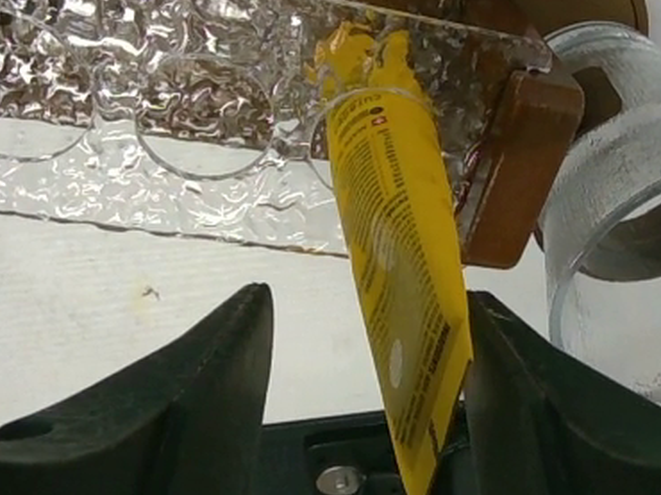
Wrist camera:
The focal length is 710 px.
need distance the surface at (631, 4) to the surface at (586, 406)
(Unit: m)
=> 0.197 metres.
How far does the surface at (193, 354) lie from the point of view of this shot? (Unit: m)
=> 0.104 metres.
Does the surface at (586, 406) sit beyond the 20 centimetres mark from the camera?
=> Nope.
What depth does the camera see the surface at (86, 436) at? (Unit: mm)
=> 72 millimetres.
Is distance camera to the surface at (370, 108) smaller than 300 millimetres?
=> Yep.
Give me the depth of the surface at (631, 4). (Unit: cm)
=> 23.3 centimetres.
